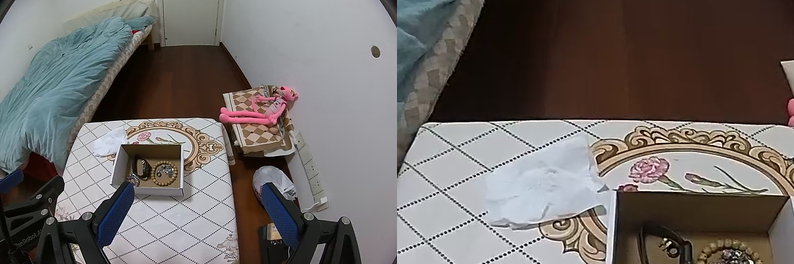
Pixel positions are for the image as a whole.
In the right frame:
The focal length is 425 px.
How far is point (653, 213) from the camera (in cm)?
41.4
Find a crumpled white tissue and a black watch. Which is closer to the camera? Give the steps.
Crumpled white tissue: pixel (542, 184), depth: about 47.5 cm
Black watch: pixel (667, 263), depth: about 41.7 cm
Comparison: 41.7 < 47.5
Answer: black watch
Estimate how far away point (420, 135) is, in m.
0.545
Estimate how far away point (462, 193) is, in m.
0.484
